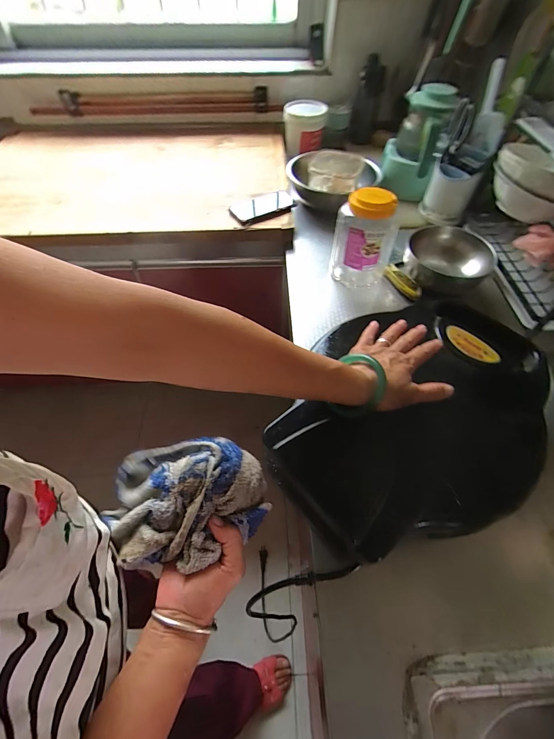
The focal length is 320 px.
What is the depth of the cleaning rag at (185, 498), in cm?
35.5
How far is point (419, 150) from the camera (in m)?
0.74
